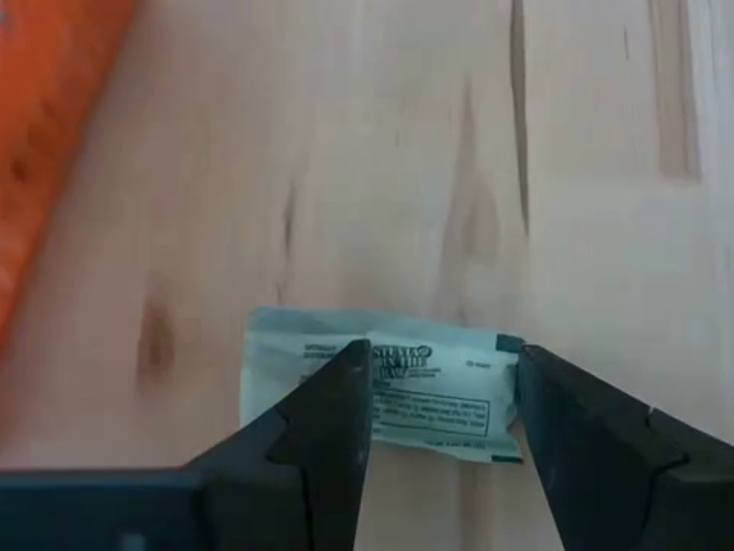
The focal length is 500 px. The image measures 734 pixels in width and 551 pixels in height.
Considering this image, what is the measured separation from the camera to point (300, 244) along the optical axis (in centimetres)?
10.8

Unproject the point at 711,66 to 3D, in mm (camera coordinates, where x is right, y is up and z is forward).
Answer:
(83, 50, 113)

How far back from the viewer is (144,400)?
10.5 centimetres

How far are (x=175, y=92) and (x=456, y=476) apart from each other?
4.08 inches

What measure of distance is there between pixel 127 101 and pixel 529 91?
9.1 cm

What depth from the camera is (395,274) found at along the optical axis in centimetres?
10.7

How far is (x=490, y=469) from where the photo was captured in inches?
3.93

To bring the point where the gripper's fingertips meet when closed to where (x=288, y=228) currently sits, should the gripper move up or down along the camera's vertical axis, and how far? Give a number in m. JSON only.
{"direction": "up", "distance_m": 0.030}

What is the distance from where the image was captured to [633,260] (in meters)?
0.107

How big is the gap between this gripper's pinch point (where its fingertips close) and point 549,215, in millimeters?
41

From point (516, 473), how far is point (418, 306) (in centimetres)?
4.0

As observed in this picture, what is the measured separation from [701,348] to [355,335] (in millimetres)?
76

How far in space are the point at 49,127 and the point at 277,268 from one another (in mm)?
58

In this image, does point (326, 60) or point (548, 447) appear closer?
point (548, 447)

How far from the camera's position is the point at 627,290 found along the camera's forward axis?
10.6cm

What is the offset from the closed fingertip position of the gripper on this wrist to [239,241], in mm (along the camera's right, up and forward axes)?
(-45, 28, 0)

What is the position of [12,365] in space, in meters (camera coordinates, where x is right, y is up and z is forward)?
(-0.073, -0.018, 0.106)

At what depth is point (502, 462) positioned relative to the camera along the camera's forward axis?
100 millimetres

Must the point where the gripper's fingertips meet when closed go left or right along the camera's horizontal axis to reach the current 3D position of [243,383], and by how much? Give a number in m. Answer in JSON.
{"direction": "left", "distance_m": 0.043}

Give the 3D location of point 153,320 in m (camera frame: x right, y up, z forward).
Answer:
(-0.045, -0.010, 0.107)

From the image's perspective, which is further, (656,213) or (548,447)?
(656,213)

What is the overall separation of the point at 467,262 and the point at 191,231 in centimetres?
6.0

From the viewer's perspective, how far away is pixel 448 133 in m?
0.112

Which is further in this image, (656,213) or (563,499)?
(656,213)

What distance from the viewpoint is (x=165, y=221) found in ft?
0.361
